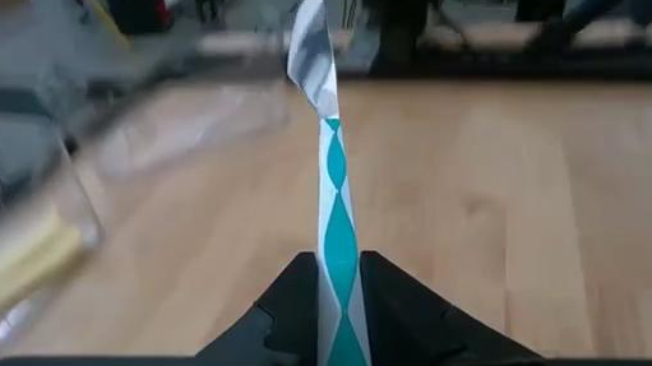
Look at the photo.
Determine the distance from pixel column 533, row 138 to the blue-patterned utensil at column 334, row 227.
Options: 1120mm | 768mm | 362mm | 527mm
Answer:
362mm
How much distance lies between pixel column 595, row 1 and pixel column 200, row 302, point to point?
Options: 937mm | 458mm
Answer:
458mm
distance from camera to pixel column 533, row 138?
Options: 401mm | 209mm
Answer:
401mm
How far would I have to move to get from pixel column 342, row 311 to pixel column 514, row 31 in a straight line?
Options: 953mm | 1543mm | 363mm | 588mm
Answer:
588mm
Estimate the true distance between pixel column 581, row 149 and pixel column 442, row 59.
Options: 330mm | 200mm
Answer:
200mm
From this vantage point, how far off is pixel column 514, row 31?
Options: 859mm | 379mm | 1293mm | 571mm
Answer:
571mm
Can you tell me whether the blue-patterned utensil at column 334, row 227 or pixel column 200, row 302 is closer to the camera?
Options: pixel column 200, row 302 | the blue-patterned utensil at column 334, row 227
Answer:
the blue-patterned utensil at column 334, row 227
